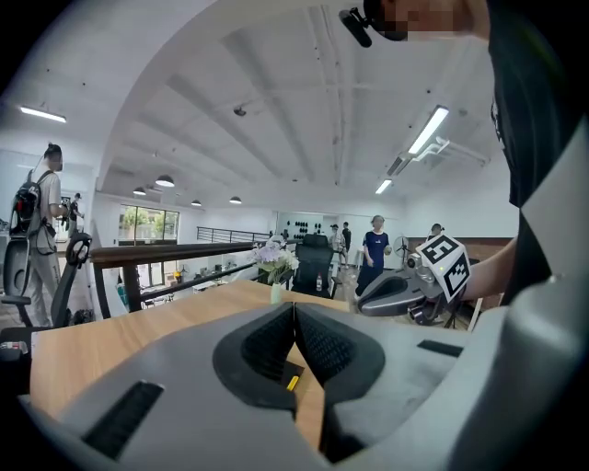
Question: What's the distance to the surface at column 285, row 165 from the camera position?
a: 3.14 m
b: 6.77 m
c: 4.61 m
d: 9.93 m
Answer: c

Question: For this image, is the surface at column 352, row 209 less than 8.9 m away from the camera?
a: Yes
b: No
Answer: a

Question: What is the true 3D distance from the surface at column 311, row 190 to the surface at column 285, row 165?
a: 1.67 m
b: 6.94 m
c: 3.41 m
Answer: a

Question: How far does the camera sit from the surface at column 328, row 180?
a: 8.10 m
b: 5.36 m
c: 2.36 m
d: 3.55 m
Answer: b

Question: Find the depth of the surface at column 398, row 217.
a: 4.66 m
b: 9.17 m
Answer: a

